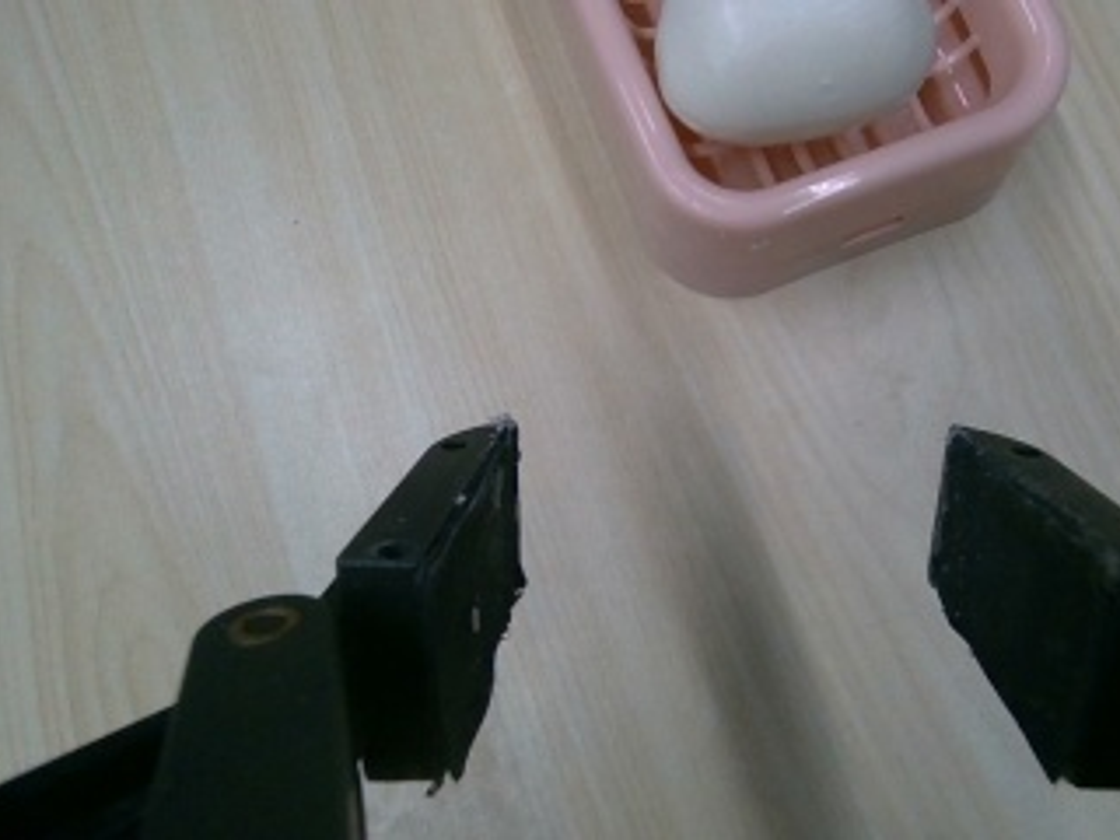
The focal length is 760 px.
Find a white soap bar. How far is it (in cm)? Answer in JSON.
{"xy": [782, 68], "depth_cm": 13.2}
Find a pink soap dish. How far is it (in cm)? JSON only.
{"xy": [754, 215], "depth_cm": 13.8}
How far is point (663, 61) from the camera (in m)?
0.14
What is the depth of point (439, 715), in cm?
7.1
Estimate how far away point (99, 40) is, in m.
0.18
